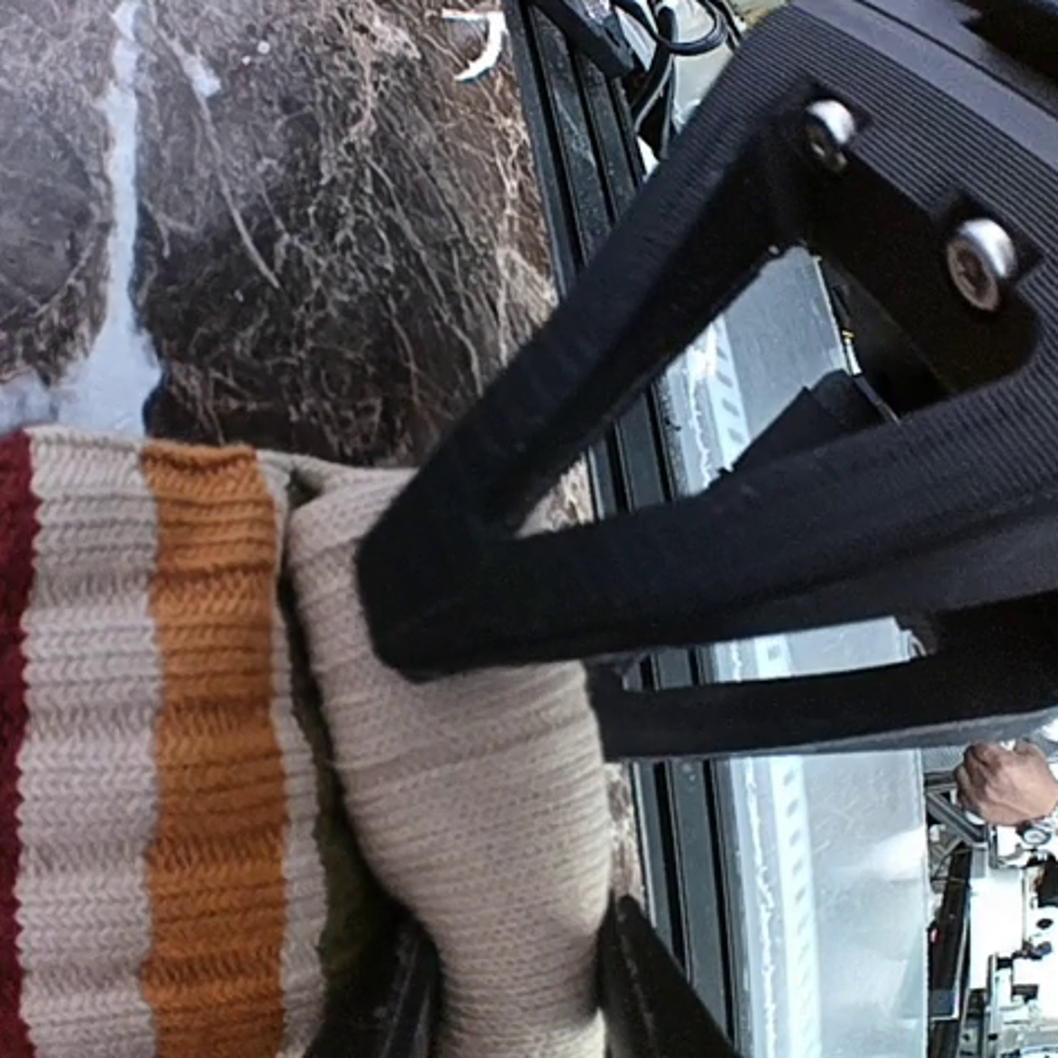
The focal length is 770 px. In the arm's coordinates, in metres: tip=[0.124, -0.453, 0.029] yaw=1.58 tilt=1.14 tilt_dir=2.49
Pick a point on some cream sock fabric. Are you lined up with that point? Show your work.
Cream sock fabric: pixel (475, 787)
Going straight down, the gripper lands at: (417, 913)
Gap right in the picture ≈ -0.020 m (measured in the arm's xy plane; from this camera angle, the point appears right of the landing spot)
Gap up in the picture ≈ 0.017 m
Picture right, in the arm's axes = (cos(yaw), sin(yaw)) = (cos(1.58), sin(1.58)) = (-0.009, 1.000)
Picture up, in the arm's axes = (-sin(yaw), cos(yaw)) = (-1.000, -0.009)
Move = gap right × picture right + gap up × picture up = -0.020 × (-0.009, 1.000) + 0.017 × (-1.000, -0.009) = (-0.017, -0.020) m
Target = tip + move = (0.124, -0.453) + (-0.017, -0.020) = (0.107, -0.473) m
Length of the move = √((-0.017)² + (-0.020)²) = 0.026 m
Lined up (within 0.02 m)? 0.026 ≥ 0.02, so no
